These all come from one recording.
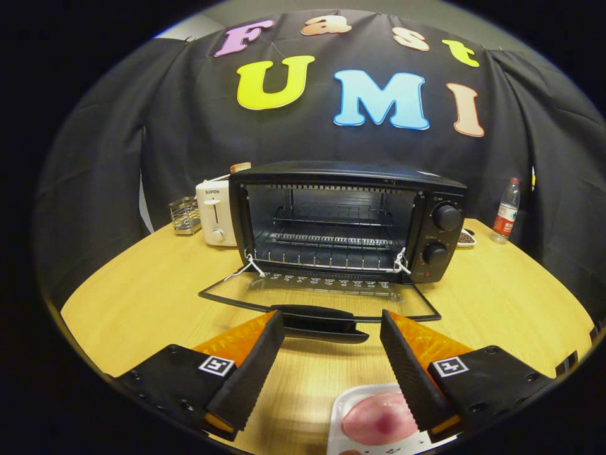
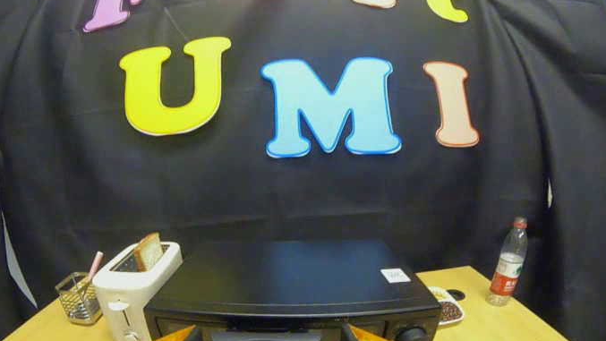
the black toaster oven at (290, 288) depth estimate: 30 cm
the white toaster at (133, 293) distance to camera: 31 cm
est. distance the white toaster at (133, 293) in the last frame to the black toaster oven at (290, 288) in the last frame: 22 cm
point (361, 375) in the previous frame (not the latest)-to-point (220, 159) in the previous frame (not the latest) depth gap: 59 cm
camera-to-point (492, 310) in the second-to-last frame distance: 19 cm
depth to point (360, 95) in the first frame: 57 cm
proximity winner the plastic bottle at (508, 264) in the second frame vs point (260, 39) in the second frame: The plastic bottle at (508, 264) in the second frame
